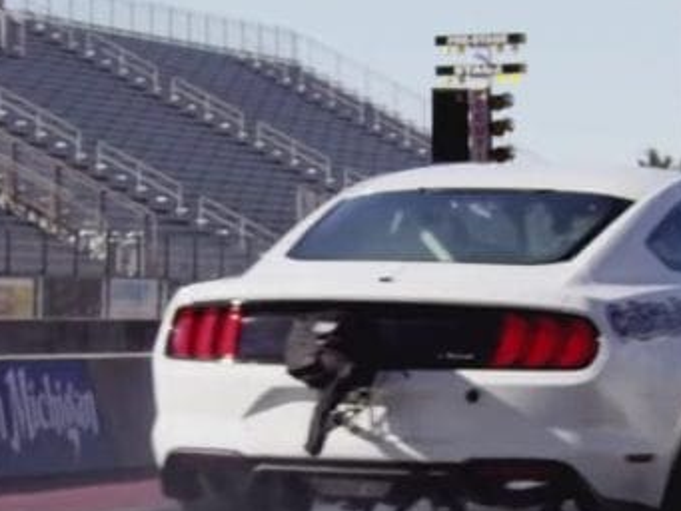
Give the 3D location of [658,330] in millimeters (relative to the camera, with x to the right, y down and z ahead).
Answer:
(1307, 308, 11629)

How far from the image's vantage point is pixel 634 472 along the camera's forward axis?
1140cm

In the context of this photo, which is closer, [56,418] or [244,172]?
[56,418]

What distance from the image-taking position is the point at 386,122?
65689mm

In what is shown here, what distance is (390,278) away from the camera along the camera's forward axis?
1153 cm

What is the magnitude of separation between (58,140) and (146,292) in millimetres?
11723

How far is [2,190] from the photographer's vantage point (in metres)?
46.9

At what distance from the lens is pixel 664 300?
11805mm

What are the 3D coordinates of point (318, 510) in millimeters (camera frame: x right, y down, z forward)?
(-116, 1343, 14865)

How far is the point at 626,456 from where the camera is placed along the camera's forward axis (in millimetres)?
11332

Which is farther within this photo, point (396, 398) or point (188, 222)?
point (188, 222)

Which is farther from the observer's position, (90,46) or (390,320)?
(90,46)

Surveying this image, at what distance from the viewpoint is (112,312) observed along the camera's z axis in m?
38.8

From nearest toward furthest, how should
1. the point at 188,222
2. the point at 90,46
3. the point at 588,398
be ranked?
the point at 588,398 < the point at 188,222 < the point at 90,46

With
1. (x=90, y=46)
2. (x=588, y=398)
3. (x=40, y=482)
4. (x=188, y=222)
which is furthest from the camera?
(x=90, y=46)

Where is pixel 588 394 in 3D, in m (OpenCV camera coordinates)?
(0.98, 0.55, 11.21)

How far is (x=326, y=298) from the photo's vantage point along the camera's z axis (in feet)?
37.5

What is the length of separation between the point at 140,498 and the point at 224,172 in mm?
37737

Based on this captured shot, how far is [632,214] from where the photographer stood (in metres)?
12.3

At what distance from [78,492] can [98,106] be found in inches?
1504

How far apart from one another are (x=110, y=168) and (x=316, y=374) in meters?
39.7

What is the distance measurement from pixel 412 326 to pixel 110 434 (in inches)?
331

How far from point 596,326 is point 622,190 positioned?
1482 mm
